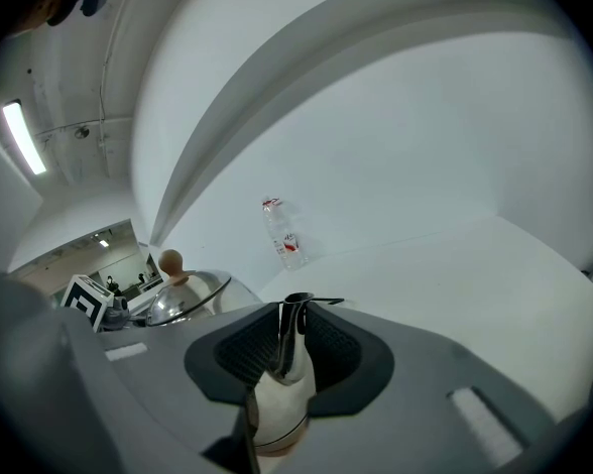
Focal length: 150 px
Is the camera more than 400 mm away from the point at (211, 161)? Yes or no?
Yes.
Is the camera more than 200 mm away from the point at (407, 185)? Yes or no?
Yes.
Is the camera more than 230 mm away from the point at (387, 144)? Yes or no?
Yes.
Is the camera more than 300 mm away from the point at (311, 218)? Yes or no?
Yes.
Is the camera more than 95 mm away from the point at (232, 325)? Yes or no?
No.
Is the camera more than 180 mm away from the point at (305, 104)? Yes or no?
Yes.
